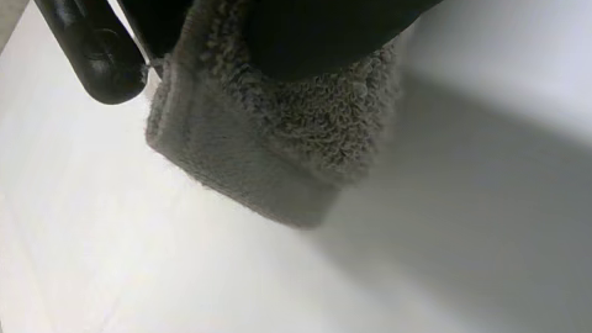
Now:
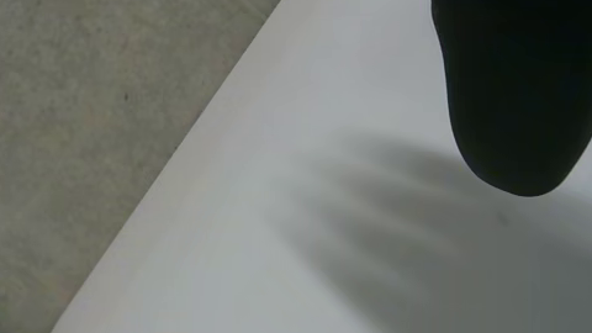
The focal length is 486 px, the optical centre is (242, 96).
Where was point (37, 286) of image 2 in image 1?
out of view
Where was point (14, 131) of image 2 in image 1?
out of view
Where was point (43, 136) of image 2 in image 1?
out of view
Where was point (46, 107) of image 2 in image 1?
out of view
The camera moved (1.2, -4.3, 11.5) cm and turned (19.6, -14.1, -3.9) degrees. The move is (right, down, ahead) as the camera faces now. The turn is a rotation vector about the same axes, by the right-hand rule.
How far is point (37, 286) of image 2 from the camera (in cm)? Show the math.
Match in image 1: out of view, so can't triangulate
Estimated depth ≈ 64.9 cm
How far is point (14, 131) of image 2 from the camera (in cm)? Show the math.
Match in image 1: out of view, so can't triangulate
Estimated depth ≈ 62.0 cm
